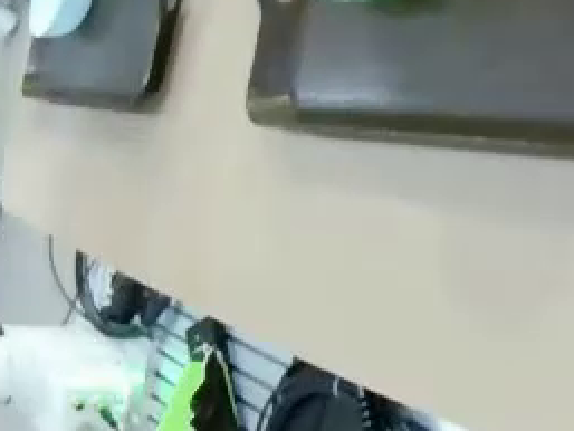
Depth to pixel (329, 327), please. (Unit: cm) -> 54.2
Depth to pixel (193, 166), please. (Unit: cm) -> 70.6
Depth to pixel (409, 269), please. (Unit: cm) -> 48.8
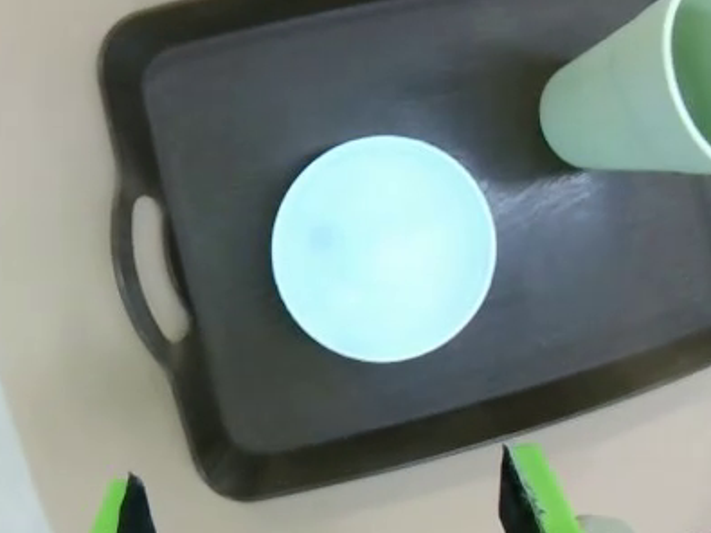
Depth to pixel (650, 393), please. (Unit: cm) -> 45.7
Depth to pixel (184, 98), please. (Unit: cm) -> 35.6
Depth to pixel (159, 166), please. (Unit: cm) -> 35.7
